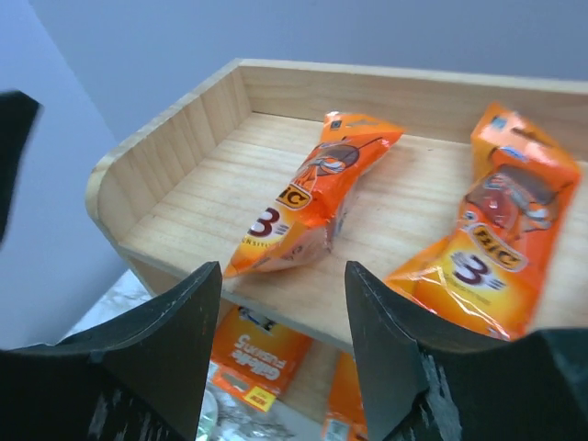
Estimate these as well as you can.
Are my fingertips within 3 centimeters of the narrow orange pack near (292, 233)? -> No
